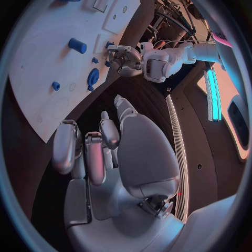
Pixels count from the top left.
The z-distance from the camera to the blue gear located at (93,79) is 23.1 cm.
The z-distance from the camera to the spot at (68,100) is 17.8 cm.
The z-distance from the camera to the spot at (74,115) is 27.6 cm.
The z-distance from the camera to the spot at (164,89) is 254.9 cm.
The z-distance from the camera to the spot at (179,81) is 221.0 cm.
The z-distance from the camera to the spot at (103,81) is 38.1 cm.
